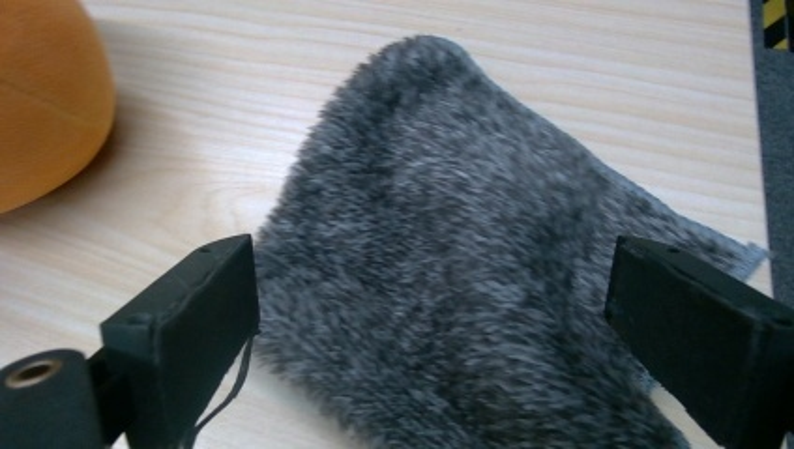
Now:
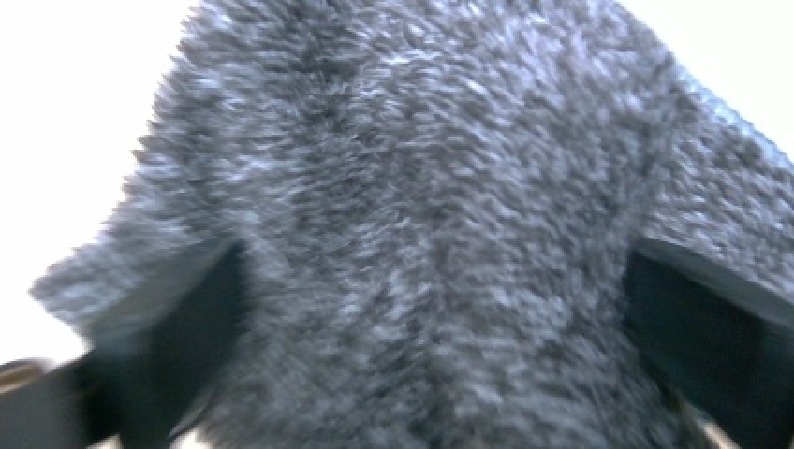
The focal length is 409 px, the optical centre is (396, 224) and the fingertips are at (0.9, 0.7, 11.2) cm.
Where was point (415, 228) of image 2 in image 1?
[434, 261]
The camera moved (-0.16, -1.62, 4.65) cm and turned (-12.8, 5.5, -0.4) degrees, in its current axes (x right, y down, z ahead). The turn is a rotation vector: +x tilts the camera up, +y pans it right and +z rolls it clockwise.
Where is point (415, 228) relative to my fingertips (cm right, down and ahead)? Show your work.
In image 1: (434, 261)
Lens distortion: small
With the camera's turn undone = (434, 261) rotated by (12.8, -5.5, 0.4) degrees = (395, 169)
Parallax in y = 169 - 228 = -59 px
Pixels from centre = 169 - 224 = -55 px
Depth = (focal length × move down - pixels from centre × move ahead) / parallax = (409 × (-1.62) - (-55) × 4.65) / (-59) = (-662.58 - (-255.75)) / (-59) = -406.83 / (-59) = 6.9 cm
Right of the camera = (x - centre x) × depth / focal length = (415 - 396) × 6.9 / 409 = 0.3 cm
Down from the camera = (y - centre y) × depth / focal length = (228 - 224) × 6.9 / 409 = 0.1 cm
Offset = (right, down, depth) - fingertips = (0.3, 0.1, 6.9) - (0.9, 0.7, 11.2) = (-0.6, -0.6, -4.3) cm
Between the fingers? no
